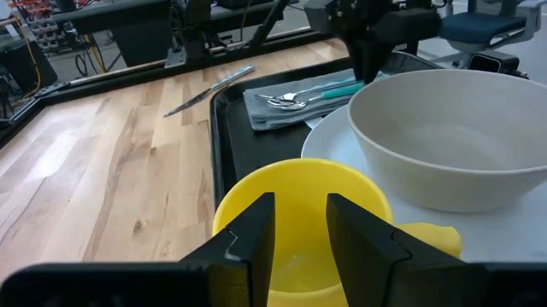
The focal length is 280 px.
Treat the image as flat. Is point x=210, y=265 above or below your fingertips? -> below
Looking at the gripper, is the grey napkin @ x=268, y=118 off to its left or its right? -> left
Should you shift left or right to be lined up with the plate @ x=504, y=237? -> right
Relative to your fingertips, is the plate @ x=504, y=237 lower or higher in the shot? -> lower
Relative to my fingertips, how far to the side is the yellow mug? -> right by 0.7 centimeters
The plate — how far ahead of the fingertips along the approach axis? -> 7.6 centimeters
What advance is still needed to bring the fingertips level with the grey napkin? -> 29.3 centimeters
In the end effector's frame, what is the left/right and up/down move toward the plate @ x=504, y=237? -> right by 16.0 centimeters and down by 7.1 centimeters
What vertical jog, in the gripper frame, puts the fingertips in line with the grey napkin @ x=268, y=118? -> down by 2.9 centimeters
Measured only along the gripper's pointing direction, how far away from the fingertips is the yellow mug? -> 7.1 centimeters
